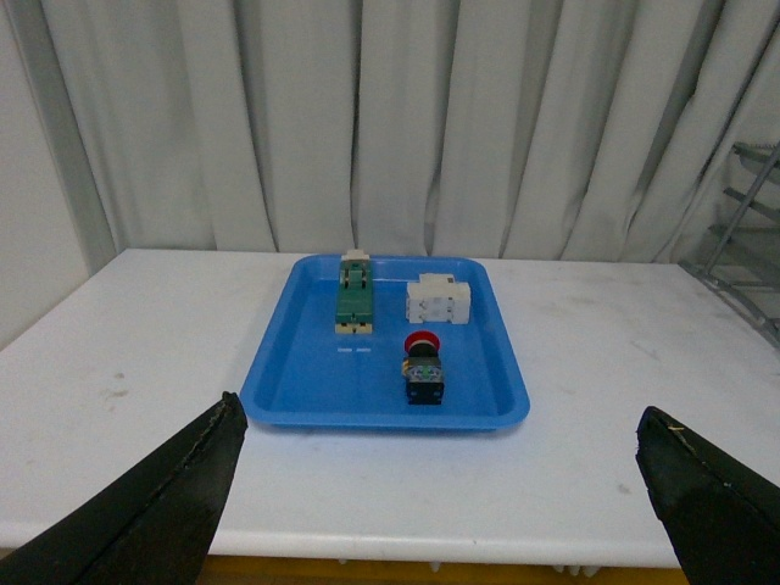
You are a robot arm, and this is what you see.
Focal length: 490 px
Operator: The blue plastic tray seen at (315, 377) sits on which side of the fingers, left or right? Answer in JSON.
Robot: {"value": "left"}
